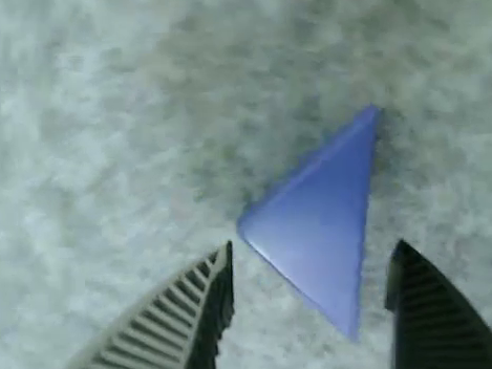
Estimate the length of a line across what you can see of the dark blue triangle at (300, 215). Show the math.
Actual size ~ 3.5 cm
Edge pixels: (247, 210), (365, 222)
Size in pixels = sqrt((365 - 247)**2 + (222 - 210)**2) = 119 px
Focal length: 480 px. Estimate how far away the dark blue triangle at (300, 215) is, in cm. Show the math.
Distance from the camera = focal length * actual size / size in pixels = 480 * 3.5 / 119 = 14.1 cm
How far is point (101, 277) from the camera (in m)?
0.16
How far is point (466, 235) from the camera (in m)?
0.14
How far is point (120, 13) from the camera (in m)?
0.14
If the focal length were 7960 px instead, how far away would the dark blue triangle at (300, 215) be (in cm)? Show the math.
Distance from the camera = focal length * actual size / size in pixels = 7960 * 3.5 / 119 = 234.1 cm
